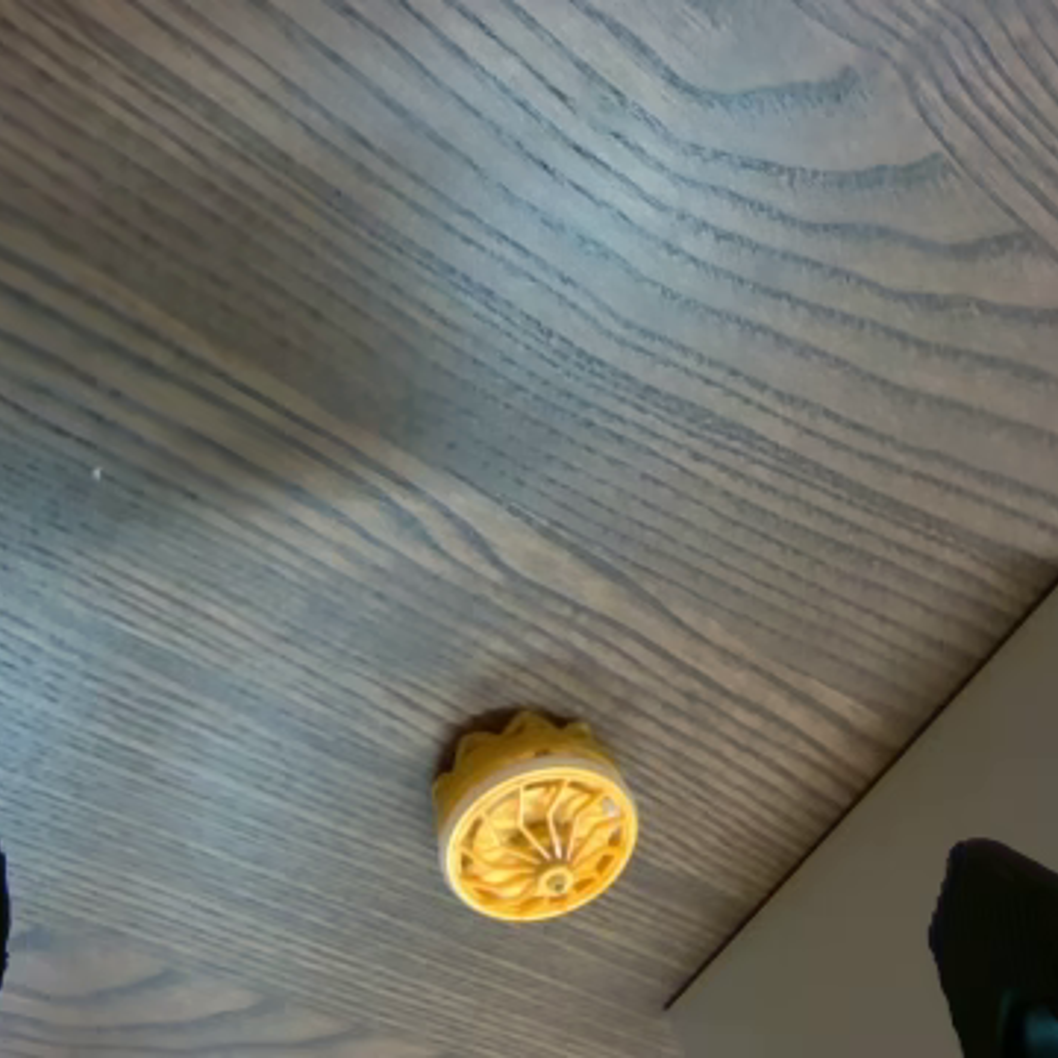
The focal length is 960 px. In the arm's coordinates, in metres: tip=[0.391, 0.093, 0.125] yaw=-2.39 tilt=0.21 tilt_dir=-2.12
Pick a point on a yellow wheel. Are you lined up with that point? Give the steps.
Yellow wheel: pixel (536, 809)
Spot straight below the gripper: (356, 453)
Offset right in the picture ≈ 0.040 m
Offset up in the picture ≈ -0.088 m
Picture right, in the arm's axes = (cos(yaw), sin(yaw)) = (cos(-2.39), sin(-2.39)) = (-0.731, -0.683)
Picture up, in the arm's axes = (-sin(yaw), cos(yaw)) = (0.683, -0.731)
Move = offset right * picture right + offset up * picture up = 0.040 * (-0.731, -0.683) + (-0.088) * (0.683, -0.731) = (-0.089, 0.037) m
Target = tip + move = (0.391, 0.093) + (-0.089, 0.037) = (0.302, 0.130) m
Length of the move = sqrt((-0.089)^2 + 0.037^2) = 0.096 m
Lined up (within 0.02 m)? 0.096 >= 0.02, so no
